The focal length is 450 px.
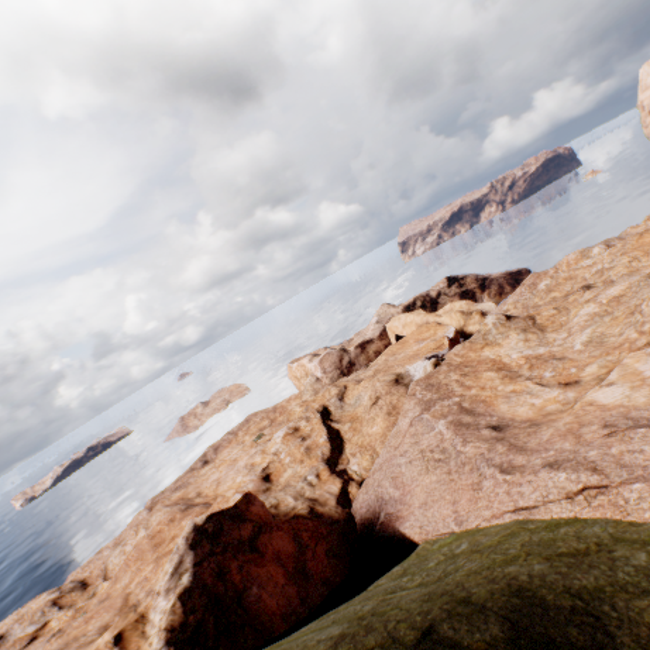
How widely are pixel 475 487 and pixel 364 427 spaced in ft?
69.3

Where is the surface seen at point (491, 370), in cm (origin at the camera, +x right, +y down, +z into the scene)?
(1447, 407, 3770)

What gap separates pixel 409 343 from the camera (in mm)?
65111

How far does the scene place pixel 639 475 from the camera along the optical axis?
57.6ft

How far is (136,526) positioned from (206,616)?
33.8m

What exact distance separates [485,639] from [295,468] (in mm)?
34592

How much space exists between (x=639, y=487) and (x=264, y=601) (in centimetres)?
1685

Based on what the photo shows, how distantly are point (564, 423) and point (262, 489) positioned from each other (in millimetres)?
29168

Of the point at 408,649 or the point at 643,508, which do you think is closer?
the point at 408,649

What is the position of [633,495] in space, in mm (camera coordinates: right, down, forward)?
(12708, 7066, 17063)

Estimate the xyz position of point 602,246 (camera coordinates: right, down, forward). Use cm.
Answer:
(3786, -1047, 5915)

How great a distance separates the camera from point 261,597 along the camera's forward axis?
1983 centimetres

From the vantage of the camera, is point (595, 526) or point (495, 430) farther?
point (495, 430)

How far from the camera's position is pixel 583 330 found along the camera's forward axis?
35291mm

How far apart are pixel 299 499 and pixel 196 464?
118 ft

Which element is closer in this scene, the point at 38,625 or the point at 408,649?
the point at 408,649

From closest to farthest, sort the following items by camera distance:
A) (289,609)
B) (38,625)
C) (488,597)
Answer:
(488,597)
(289,609)
(38,625)

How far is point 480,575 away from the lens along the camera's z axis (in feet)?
49.5

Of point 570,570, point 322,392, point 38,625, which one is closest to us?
point 570,570

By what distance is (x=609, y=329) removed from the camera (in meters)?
32.6

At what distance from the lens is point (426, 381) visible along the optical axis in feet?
132

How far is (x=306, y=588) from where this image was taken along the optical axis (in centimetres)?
2328

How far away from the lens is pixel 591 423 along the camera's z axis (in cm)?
2264
